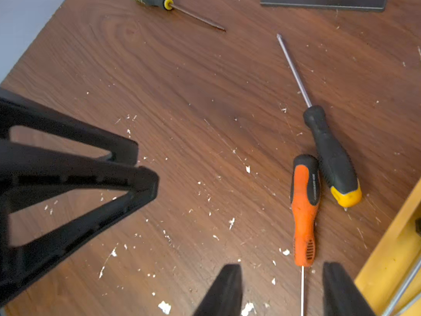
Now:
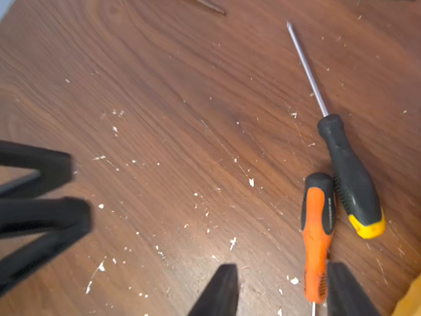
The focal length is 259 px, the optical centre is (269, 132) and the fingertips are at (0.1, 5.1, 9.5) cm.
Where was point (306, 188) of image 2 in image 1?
[294, 167]
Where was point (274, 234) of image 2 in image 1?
[267, 212]
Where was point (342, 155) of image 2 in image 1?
[323, 138]
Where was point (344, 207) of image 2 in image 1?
[327, 181]
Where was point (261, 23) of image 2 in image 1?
[255, 36]
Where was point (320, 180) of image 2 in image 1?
[305, 159]
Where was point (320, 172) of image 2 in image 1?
[306, 154]
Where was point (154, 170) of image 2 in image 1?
[162, 164]
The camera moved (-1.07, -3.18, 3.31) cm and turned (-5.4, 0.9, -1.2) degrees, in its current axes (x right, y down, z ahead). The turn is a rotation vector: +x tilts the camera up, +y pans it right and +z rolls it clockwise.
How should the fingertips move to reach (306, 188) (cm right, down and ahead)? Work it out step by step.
In image 1: (294, 167)
Lens distortion: small
With the camera's turn undone = (294, 167) rotated by (5.4, -0.9, 1.2) degrees = (289, 143)
Parallax in y = 143 - 188 = -45 px
Pixels from centre = 143 - 132 = 11 px
Depth = (focal length * move down - pixels from centre * move ahead) / parallax = (259 * (-3.18) - 11 * 3.31) / (-45) = (-823.62 - 36.41) / (-45) = -860.03 / (-45) = 19.1 cm
Right of the camera ~ 2.7 cm
Down from the camera ~ 3.9 cm
Offset = (right, down, depth) - fingertips = (2.7, 3.9, 19.1) - (0.1, 5.1, 9.5) = (2.6, -1.2, 9.6) cm
Would the fingertips close on that exact spot? no
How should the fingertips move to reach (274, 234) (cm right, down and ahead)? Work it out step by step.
In image 1: (267, 212)
Lens distortion: small
With the camera's turn undone = (267, 212) rotated by (5.4, -0.9, 1.2) degrees = (262, 186)
Parallax in y = 186 - 234 = -48 px
Pixels from centre = 186 - 132 = 54 px
Depth = (focal length * move down - pixels from centre * move ahead) / parallax = (259 * (-3.18) - 54 * 3.31) / (-48) = (-823.62 - 178.74) / (-48) = -1002.36 / (-48) = 20.9 cm
Right of the camera ~ 0.3 cm
Down from the camera ~ 7.7 cm
Offset = (right, down, depth) - fingertips = (0.3, 7.7, 20.9) - (0.1, 5.1, 9.5) = (0.2, 2.6, 11.4) cm
Would the fingertips close on that exact spot? no
